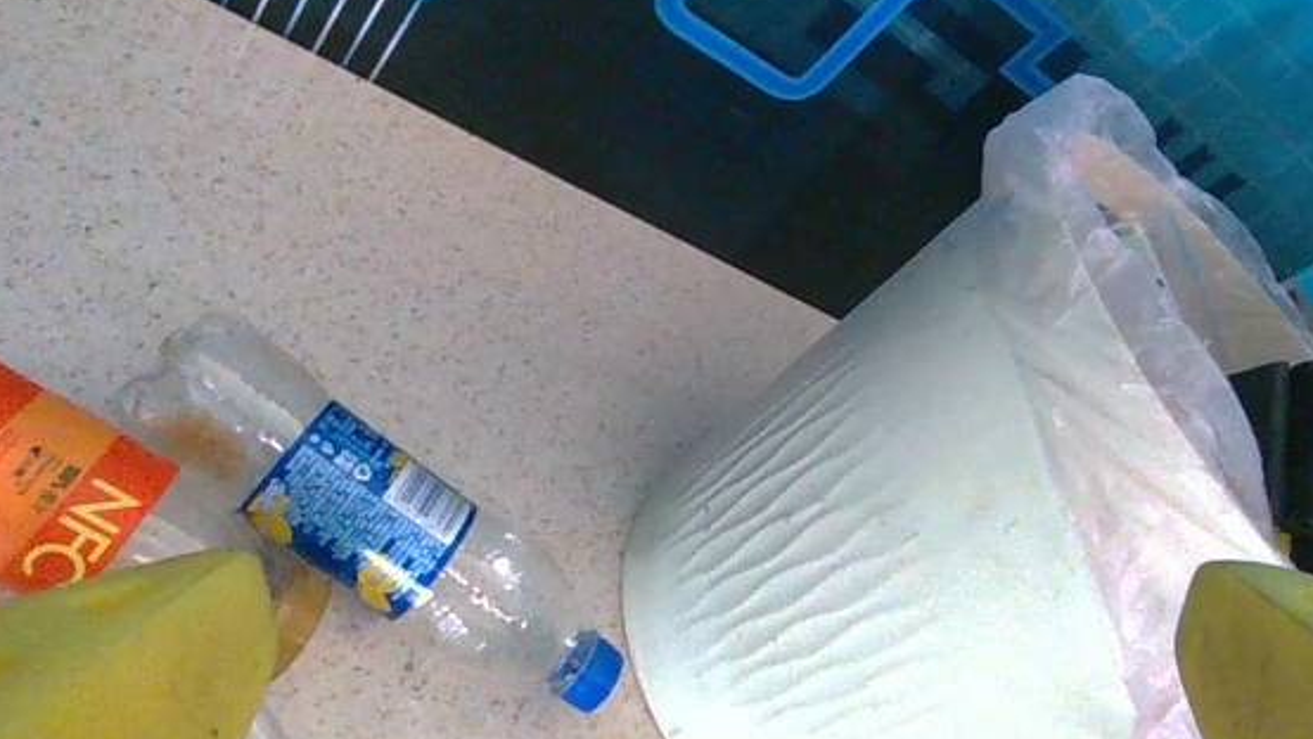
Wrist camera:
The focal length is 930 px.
Suppose a robot must pull the thin plastic liner, not push it, so it ends up further off-centre in the image. Which side of the thin plastic liner should the gripper hold, right or left? Right.
Of the two ends of the x-interval covering the blue-labelled bottle located at (228, 403) and the thin plastic liner, which, right or left, is set by the thin plastic liner? Right.
Viewed upside down, would the thin plastic liner look higher in the photo than the blue-labelled bottle located at (228, 403)? No.
If the blue-labelled bottle located at (228, 403) were slid straight up to the top edge of the photo, would it still be in the left half? Yes.
